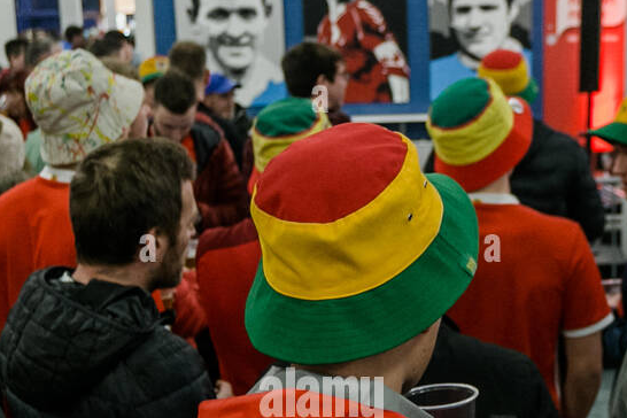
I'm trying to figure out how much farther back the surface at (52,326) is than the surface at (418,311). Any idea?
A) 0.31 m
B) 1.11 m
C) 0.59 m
C
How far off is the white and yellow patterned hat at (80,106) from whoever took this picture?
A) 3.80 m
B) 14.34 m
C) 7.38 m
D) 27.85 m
A
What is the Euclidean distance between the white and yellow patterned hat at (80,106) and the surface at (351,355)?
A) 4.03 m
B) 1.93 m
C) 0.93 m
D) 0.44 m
B
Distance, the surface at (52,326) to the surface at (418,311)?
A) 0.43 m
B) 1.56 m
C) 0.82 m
C
